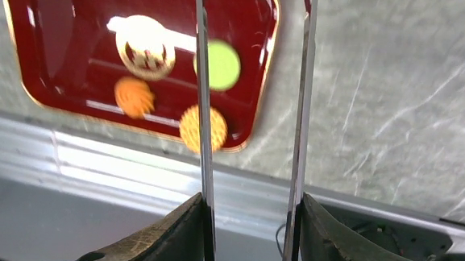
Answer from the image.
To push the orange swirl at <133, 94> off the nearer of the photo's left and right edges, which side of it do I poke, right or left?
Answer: right
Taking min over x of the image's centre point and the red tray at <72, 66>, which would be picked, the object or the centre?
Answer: the object
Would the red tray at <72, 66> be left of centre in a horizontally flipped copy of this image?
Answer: no
